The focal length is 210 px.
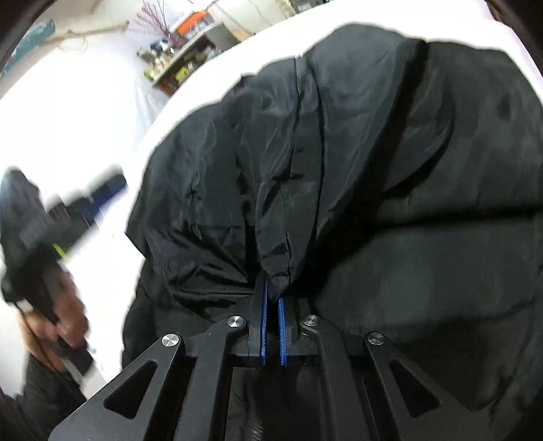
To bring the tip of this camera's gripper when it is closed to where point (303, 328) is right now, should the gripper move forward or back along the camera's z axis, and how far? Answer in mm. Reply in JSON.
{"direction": "back", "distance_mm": 52}

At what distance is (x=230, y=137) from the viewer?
5.38 inches

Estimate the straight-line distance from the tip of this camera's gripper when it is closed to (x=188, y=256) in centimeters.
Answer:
6.2

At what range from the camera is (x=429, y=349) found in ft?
0.22

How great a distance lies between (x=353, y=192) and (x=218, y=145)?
9.7 cm

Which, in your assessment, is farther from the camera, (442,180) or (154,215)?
(154,215)

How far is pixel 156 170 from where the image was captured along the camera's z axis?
165mm

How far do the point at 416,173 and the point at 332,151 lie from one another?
54mm

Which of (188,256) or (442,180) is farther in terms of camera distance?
(188,256)

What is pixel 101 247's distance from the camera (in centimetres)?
45.7

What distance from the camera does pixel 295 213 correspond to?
0.10m

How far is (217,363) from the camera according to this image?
0.06 meters

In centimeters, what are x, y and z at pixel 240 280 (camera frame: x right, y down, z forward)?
(-1.8, 3.1, 12.2)

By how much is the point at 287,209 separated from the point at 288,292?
0.04 metres

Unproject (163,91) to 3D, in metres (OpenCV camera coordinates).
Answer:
(-0.946, -1.219, 1.381)

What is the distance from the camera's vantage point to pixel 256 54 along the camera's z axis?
0.47m

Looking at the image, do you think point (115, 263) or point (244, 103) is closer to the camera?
point (244, 103)

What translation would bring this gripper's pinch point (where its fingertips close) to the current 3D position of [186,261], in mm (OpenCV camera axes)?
(-61, -13, 12)

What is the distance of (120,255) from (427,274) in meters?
0.52

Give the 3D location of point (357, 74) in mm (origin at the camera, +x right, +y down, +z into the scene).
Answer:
(58, -102, 101)

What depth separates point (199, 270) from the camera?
13.5 cm

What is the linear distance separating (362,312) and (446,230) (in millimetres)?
68

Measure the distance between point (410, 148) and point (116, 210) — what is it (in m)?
0.67

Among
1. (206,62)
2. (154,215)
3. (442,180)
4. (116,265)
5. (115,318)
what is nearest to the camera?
(442,180)

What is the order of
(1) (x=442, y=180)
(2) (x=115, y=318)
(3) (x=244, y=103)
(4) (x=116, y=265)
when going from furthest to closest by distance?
(4) (x=116, y=265)
(2) (x=115, y=318)
(3) (x=244, y=103)
(1) (x=442, y=180)

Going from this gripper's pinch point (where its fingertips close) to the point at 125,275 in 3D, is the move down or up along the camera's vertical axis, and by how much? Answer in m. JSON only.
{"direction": "down", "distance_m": 0.062}

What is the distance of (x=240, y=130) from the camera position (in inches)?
5.29
